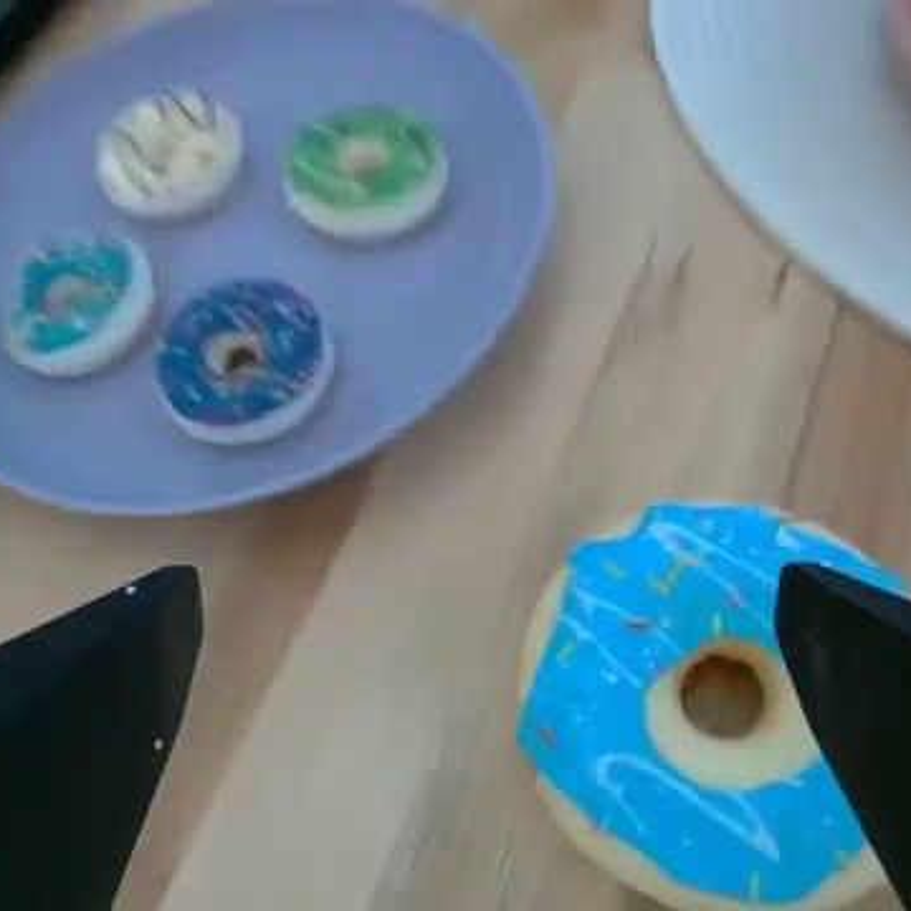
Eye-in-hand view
Which way along the left-right axis of the frame is the hand from the blue donut near 244,315?
=> right
Based on this camera view, which vertical direction (up or down) moves the gripper away from the blue donut near 244,315?
=> down
Hey, how would you shift the tiny green donut near 368,153 so it ends up where the blue donut near 244,315 is? Use the camera's left/right, up/down and forward/back. Use inches. Use signs: + is left and up and forward.
=> (+1.2, -2.0, -0.7)
